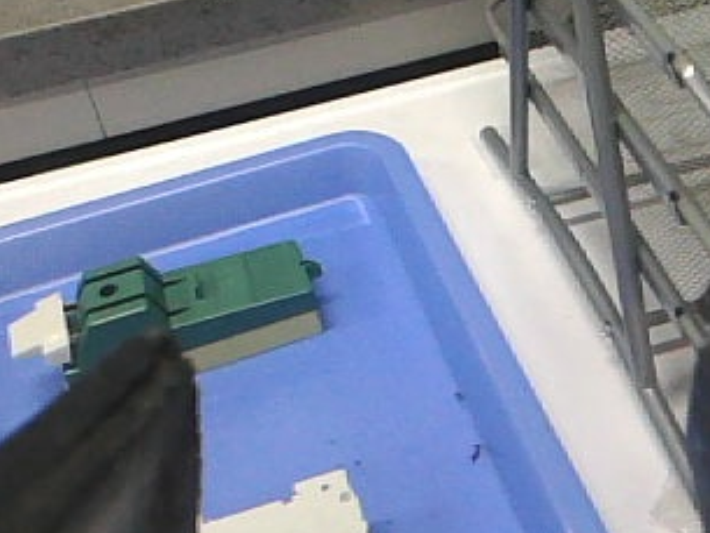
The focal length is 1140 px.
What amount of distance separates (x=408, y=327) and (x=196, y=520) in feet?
1.424

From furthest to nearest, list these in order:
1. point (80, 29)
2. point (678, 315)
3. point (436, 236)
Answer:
point (80, 29) > point (436, 236) > point (678, 315)

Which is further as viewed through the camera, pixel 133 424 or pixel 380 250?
pixel 380 250

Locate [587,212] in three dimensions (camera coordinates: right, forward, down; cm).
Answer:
(12.2, 59.0, -2.7)

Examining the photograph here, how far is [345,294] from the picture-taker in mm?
577

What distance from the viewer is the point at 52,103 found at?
0.694 meters

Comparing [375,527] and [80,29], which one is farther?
[80,29]

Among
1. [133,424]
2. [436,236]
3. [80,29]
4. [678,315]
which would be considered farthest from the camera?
[80,29]

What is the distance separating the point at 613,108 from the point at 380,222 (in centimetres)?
20.8

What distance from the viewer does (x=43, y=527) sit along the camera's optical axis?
8.5 centimetres

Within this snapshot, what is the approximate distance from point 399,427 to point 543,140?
212 millimetres

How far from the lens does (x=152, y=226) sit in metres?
0.623

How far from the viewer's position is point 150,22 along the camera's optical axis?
66.7 centimetres

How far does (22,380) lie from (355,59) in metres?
0.283

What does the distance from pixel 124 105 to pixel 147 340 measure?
2.023ft

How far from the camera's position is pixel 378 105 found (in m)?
0.714

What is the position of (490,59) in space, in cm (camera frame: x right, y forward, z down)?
(8.9, 74.1, -13.7)

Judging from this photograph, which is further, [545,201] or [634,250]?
[545,201]

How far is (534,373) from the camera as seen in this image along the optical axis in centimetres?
52.8

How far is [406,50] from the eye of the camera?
723 millimetres

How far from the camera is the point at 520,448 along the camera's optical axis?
45.5cm

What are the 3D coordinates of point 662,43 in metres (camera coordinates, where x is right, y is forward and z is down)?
(0.100, 0.362, -0.073)
